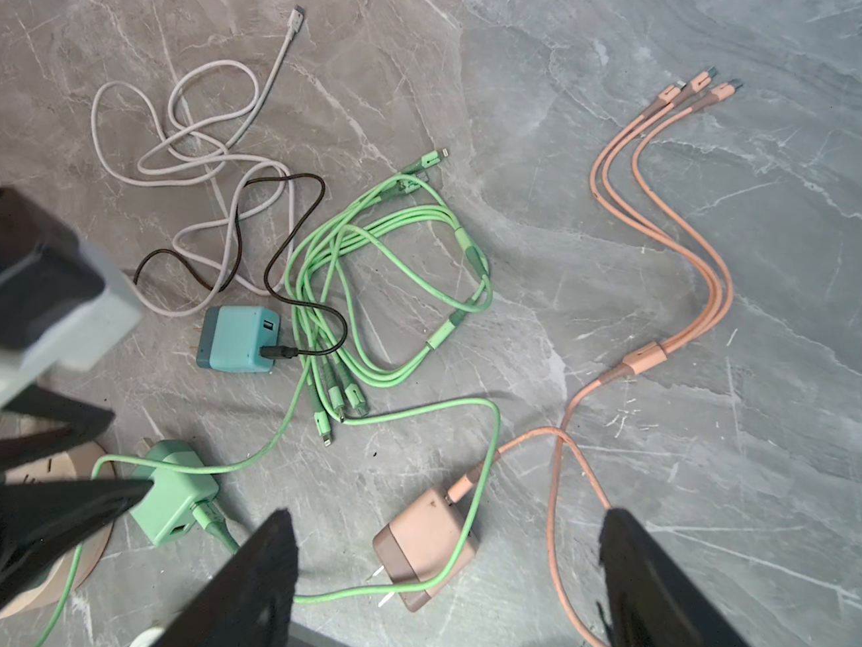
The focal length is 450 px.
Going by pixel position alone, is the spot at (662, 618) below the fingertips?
Yes.
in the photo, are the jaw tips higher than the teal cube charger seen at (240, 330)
No.
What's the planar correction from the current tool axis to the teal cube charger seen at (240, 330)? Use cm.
Go 13.7 cm left and 7.9 cm down.
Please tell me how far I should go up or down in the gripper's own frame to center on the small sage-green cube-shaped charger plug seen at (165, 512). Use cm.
Move 15.8 cm down.
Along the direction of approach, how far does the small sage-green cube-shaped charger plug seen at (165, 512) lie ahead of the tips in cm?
12.5 cm in the pointing direction.
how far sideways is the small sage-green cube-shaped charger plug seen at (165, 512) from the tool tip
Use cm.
Just about 17.2 cm left.
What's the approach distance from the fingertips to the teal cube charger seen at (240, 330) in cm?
Approx. 19.5 cm.
